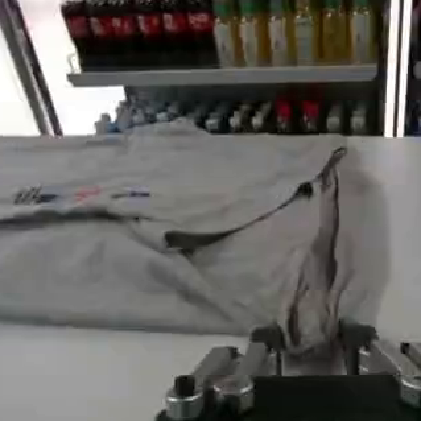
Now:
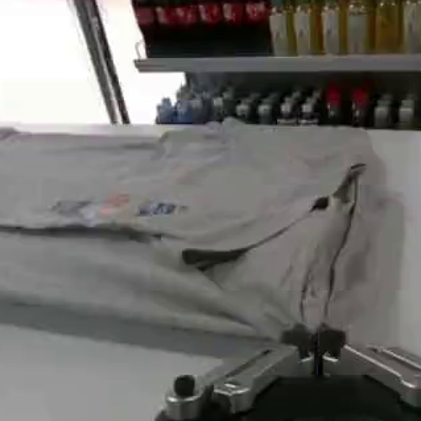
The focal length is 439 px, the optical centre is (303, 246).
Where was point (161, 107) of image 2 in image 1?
[100, 124]
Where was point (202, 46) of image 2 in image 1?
[142, 59]
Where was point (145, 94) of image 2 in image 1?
[81, 111]
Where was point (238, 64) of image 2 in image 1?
[182, 76]
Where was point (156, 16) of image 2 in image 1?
[90, 27]
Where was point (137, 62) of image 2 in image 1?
[71, 76]
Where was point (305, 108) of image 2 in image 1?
[255, 121]
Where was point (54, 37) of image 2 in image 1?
out of view
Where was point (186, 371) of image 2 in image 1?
out of view
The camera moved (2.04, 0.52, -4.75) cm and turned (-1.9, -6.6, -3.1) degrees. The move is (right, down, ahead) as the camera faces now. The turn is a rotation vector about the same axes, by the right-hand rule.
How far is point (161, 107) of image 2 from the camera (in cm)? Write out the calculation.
Same point in image 1: (100, 124)
Lens distortion: small
Without the rotation = (100, 124) rotated by (1.9, 6.6, 3.1) degrees = (164, 105)
Disparity in x = 164 − 161 = 3 px, too small to triangulate
Depth by eye ≈ 144.5 cm
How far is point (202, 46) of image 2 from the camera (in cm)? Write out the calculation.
Same point in image 1: (142, 59)
Lens distortion: small
Without the rotation = (142, 59) rotated by (1.9, 6.6, 3.1) degrees = (206, 41)
Disparity in y = 41 − 46 = -5 px, too small to triangulate
Depth by eye ≈ 130.0 cm
